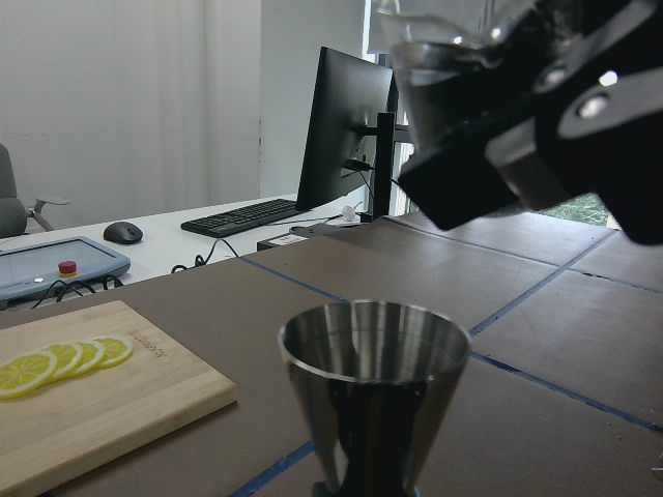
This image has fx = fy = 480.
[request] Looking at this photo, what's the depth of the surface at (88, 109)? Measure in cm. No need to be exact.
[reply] 239 centimetres
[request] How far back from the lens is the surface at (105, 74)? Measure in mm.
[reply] 2411 millimetres
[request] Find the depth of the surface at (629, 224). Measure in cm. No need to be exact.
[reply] 8 centimetres
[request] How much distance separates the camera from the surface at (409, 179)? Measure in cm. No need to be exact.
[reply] 12 centimetres
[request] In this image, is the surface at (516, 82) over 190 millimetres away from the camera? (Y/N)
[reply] N
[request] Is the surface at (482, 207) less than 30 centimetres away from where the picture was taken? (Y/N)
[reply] Y
